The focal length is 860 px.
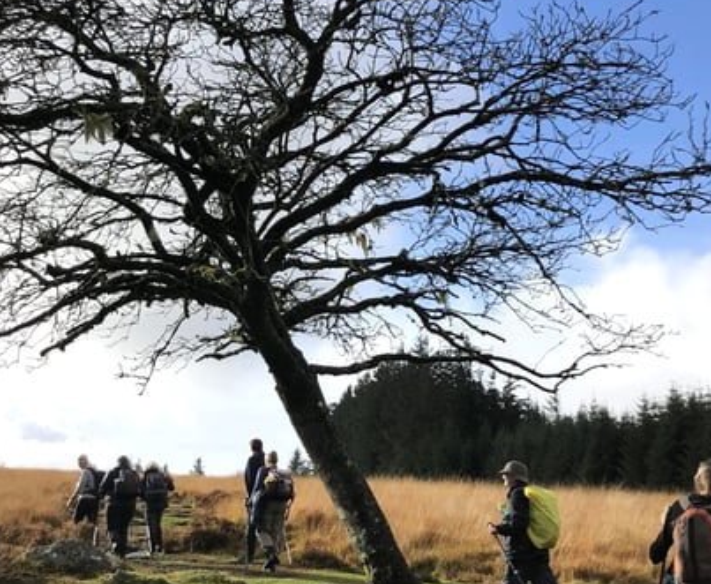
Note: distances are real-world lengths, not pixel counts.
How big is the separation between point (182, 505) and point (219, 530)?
26.4 feet

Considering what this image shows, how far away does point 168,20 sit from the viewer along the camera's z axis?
8178mm

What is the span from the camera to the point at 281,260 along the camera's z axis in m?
9.98

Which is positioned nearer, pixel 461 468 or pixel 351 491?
pixel 351 491

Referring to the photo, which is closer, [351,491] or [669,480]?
[351,491]

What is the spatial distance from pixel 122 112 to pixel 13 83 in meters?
1.01

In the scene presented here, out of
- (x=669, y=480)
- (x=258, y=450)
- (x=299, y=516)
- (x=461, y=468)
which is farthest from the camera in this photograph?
(x=461, y=468)

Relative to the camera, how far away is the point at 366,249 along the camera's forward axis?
10360 mm

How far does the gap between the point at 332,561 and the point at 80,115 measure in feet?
37.3

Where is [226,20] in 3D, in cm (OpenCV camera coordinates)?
(-130, -271, 867)

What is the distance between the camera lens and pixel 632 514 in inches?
758

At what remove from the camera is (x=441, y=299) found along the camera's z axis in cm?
1027

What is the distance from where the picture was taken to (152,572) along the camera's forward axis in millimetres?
14470

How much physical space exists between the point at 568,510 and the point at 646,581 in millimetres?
5251

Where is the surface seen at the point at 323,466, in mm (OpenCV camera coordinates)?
(-346, 1879, 9226)

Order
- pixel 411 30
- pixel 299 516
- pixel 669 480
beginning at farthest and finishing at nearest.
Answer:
pixel 669 480 > pixel 299 516 > pixel 411 30

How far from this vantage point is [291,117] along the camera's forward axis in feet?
28.8

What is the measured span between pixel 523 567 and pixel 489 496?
13.7 meters

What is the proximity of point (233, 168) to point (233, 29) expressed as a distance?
1.56 metres

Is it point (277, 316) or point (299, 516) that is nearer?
point (277, 316)

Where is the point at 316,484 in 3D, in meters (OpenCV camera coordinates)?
(-1.28, 6.28, 27.97)

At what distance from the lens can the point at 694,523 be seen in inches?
232

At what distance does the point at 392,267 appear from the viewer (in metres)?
10.1
